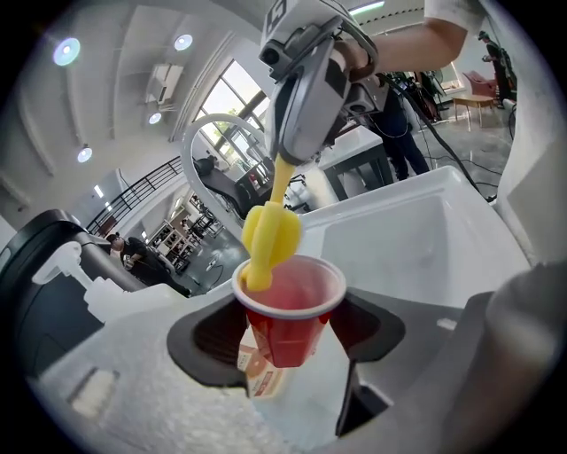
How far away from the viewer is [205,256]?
2.829m

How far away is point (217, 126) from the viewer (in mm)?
4045

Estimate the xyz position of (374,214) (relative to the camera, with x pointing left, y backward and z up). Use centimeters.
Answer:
(-20.9, -28.3, 1.9)

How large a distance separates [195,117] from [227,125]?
153.7 cm

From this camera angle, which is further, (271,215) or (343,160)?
(343,160)

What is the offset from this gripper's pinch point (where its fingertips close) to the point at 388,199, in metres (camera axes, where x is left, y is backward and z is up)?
(-0.238, -0.163, 0.107)

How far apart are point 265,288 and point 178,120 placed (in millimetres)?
6629

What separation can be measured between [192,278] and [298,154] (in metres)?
3.171

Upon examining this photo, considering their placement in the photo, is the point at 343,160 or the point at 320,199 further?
the point at 320,199

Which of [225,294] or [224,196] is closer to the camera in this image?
[225,294]

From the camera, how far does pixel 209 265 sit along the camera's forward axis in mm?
2217

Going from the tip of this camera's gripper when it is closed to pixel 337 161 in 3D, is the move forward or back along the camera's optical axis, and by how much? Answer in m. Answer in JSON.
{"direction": "forward", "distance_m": 0.632}

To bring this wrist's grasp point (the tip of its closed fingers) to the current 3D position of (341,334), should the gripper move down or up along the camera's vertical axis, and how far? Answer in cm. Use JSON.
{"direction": "down", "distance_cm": 3.5}

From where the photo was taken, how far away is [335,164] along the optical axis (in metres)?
0.759

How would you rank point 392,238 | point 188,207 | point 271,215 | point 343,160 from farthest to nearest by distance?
1. point 188,207
2. point 343,160
3. point 392,238
4. point 271,215

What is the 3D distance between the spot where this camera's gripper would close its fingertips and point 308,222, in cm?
31.9

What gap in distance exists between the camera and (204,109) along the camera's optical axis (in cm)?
365.0

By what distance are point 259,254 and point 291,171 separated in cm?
6.0

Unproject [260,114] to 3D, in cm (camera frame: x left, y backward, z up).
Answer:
(79.9, -360.7, 347.7)

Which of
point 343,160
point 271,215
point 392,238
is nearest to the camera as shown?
point 271,215

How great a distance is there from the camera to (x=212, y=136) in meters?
4.389

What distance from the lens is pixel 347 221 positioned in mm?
324

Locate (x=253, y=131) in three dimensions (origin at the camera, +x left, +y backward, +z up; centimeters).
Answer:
(6.6, -24.3, 18.8)

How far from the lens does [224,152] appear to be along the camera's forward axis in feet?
15.607

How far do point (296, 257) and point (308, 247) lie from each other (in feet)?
0.783

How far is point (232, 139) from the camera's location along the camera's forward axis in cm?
431.8

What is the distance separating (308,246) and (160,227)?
230.36 inches
